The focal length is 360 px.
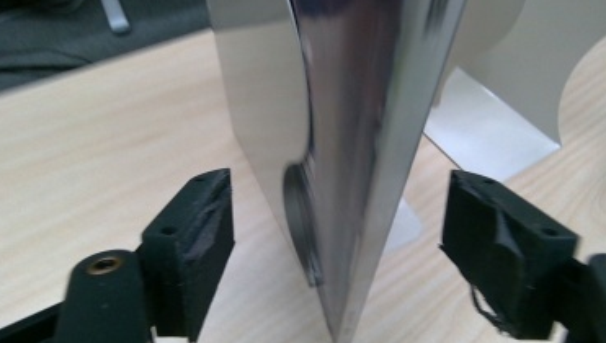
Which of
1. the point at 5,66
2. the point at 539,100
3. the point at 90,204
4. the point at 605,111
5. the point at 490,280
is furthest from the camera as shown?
the point at 5,66

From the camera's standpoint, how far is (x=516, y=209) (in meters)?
0.077

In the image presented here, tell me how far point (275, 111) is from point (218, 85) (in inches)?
7.50

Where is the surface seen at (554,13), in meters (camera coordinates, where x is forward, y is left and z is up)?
(0.240, -0.172, 0.108)

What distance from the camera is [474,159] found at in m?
0.263

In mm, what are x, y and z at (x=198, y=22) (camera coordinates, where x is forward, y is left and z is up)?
(1532, 448, 641)

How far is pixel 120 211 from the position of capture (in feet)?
0.771

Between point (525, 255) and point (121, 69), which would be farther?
point (121, 69)

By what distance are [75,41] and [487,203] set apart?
1741 millimetres

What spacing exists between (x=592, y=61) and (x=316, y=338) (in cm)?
37.8

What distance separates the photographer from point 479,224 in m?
0.084

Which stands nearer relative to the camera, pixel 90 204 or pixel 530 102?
pixel 90 204

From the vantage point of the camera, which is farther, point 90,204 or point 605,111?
point 605,111

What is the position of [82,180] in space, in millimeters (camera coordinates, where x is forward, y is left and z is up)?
(250, 155, -6)

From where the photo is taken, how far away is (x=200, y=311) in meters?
0.077

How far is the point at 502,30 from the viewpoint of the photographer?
0.193 metres

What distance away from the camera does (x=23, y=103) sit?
0.299 metres

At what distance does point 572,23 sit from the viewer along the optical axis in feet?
0.763

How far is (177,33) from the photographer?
1473 mm

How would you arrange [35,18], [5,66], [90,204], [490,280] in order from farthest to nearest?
[35,18] → [5,66] → [90,204] → [490,280]

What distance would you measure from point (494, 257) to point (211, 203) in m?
0.066

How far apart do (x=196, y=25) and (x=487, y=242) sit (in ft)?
5.394

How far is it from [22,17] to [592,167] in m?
2.027
